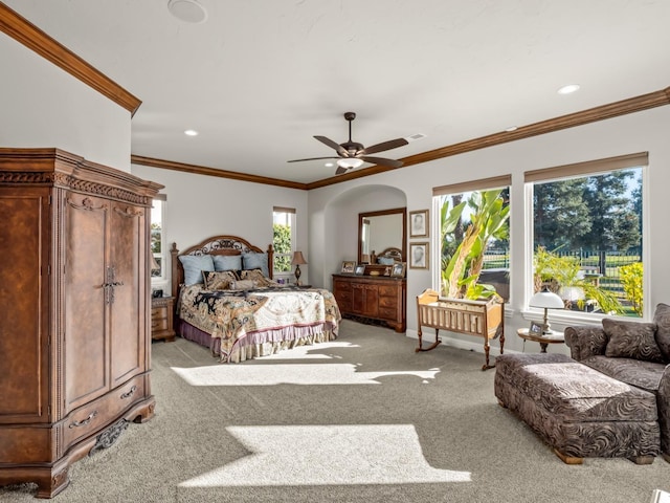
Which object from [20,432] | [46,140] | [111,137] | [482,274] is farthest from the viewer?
[482,274]

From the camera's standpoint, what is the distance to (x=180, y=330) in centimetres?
561

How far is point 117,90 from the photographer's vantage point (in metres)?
3.16

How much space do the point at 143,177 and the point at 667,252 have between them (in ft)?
21.3

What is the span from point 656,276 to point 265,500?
381 centimetres

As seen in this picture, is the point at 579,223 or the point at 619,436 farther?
the point at 579,223

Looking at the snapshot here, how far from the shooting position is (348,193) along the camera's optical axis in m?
6.99

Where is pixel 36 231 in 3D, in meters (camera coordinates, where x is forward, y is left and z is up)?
(2.00, 1.63, 0.11)

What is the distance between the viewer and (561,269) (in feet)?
13.8

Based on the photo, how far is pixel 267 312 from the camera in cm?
472

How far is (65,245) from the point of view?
82.0 inches

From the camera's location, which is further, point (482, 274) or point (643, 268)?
point (482, 274)

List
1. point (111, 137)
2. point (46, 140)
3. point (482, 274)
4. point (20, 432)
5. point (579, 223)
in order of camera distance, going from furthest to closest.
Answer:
point (482, 274) > point (579, 223) > point (111, 137) > point (46, 140) > point (20, 432)

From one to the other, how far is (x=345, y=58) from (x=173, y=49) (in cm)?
123

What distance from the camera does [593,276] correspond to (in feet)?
13.1

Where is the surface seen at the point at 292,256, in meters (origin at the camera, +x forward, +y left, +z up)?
(7.61, 0.88, -0.10)

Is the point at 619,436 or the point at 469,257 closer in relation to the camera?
the point at 619,436

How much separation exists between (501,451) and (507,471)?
231mm

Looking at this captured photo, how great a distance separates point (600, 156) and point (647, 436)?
8.92ft

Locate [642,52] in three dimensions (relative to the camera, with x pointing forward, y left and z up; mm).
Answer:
(2648, -2222, 1434)

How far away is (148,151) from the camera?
5.21 metres

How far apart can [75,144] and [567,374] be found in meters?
4.03

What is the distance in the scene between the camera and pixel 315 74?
295 centimetres
